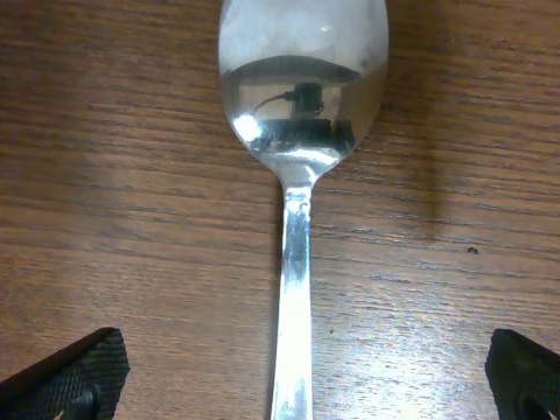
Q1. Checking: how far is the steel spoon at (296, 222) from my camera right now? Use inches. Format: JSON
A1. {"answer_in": 4.4}

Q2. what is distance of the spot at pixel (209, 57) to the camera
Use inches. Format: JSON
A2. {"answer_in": 4.2}

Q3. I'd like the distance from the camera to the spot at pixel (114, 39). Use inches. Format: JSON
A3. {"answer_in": 4.2}

